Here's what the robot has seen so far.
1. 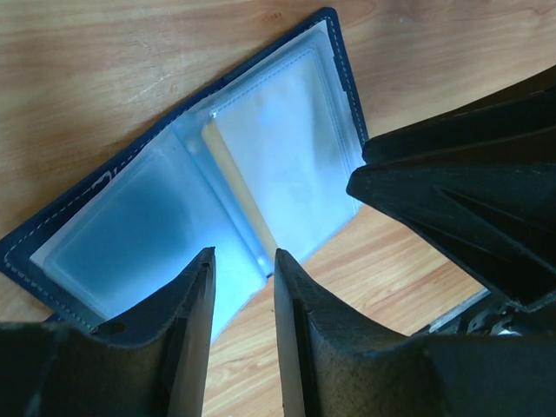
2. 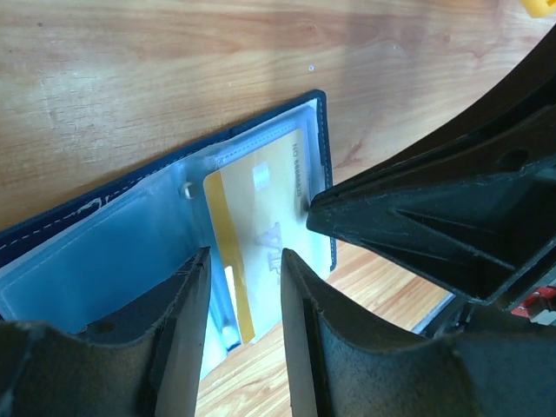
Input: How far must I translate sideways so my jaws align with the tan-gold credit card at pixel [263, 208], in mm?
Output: Roughly 8 mm right.
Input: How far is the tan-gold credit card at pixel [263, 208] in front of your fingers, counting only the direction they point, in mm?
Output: About 18 mm.
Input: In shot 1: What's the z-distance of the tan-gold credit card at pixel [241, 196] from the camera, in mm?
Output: Estimated at 158 mm.
